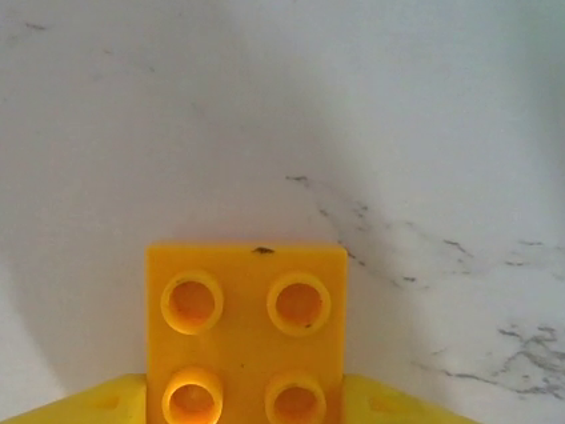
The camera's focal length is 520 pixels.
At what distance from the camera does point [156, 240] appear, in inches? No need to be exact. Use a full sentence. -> Along the camera's viewing axis, point [156, 240] is 4 inches out.
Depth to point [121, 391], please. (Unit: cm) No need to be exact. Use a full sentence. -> In this image, the depth of point [121, 391] is roughly 8 centimetres.
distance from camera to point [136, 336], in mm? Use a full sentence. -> The depth of point [136, 336] is 94 millimetres.
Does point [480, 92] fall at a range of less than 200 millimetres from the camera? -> Yes.
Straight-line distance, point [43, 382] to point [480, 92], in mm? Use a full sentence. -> The real-world distance between point [43, 382] and point [480, 92] is approximately 95 millimetres.
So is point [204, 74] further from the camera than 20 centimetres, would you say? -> No.
